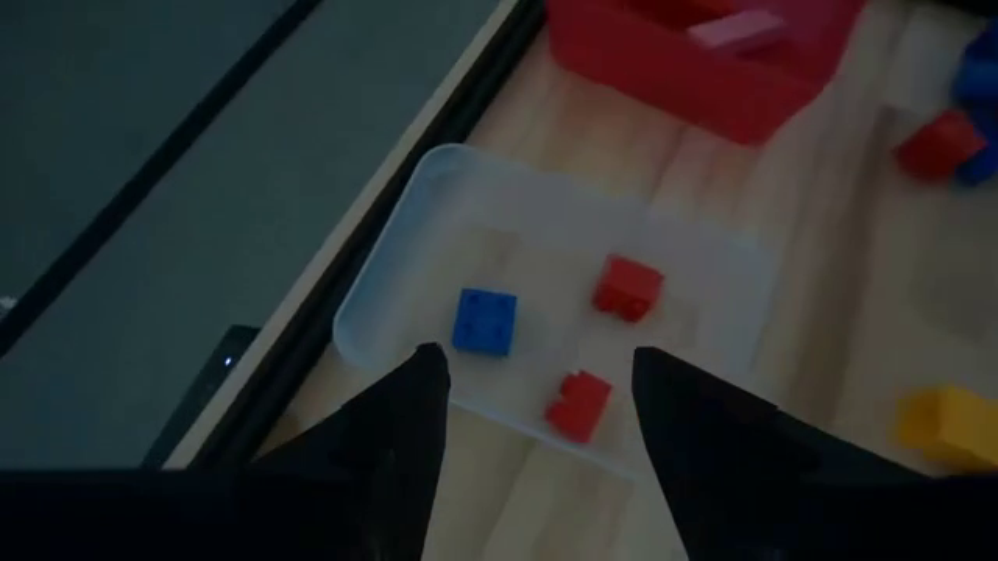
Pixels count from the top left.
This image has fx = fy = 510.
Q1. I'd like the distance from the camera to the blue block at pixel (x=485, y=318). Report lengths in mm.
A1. 277 mm

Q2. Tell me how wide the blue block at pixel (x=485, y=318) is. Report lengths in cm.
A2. 3.2 cm

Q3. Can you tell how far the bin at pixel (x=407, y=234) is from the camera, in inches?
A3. 10.6 in

